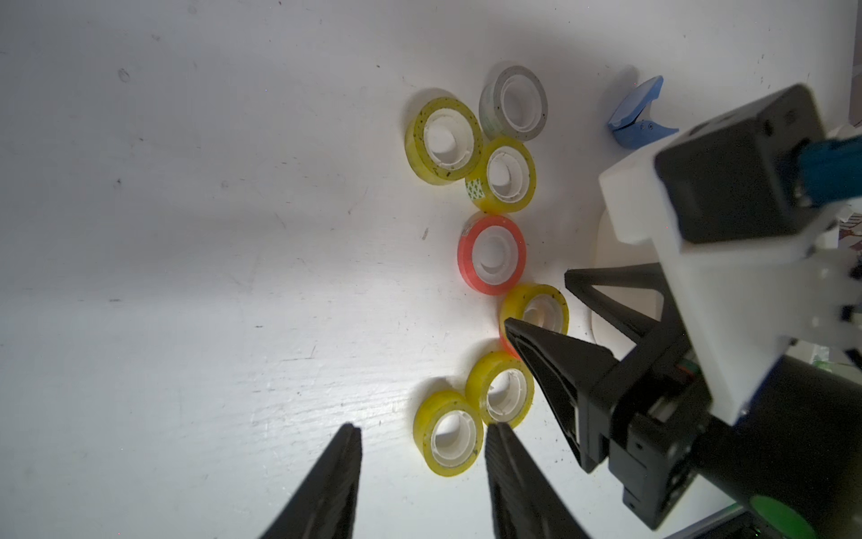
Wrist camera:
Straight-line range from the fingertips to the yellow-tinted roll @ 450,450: 13.2cm.
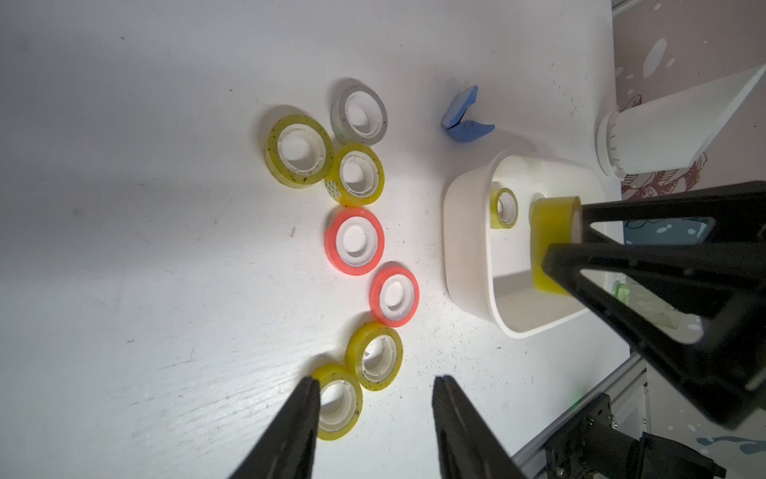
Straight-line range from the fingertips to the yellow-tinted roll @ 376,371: 14.9cm.
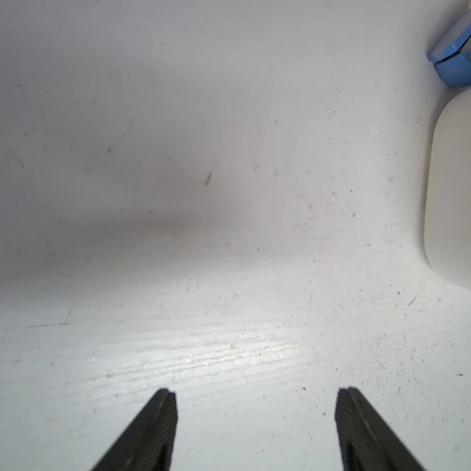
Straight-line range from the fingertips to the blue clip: 24.9cm.
